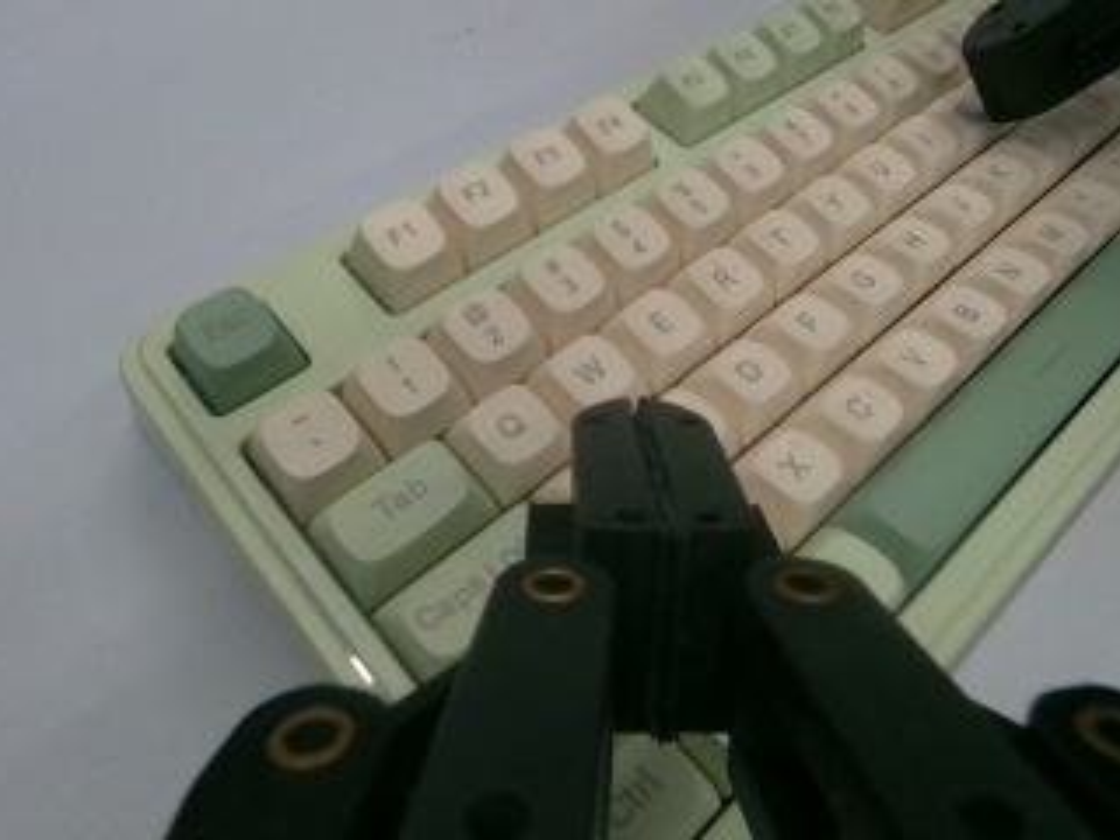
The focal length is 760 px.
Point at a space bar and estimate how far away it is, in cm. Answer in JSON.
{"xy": [922, 498], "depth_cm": 13.3}
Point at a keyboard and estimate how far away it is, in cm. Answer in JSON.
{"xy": [922, 288], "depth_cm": 16.4}
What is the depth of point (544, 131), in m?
0.169
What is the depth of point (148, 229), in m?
0.203
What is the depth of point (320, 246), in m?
0.158
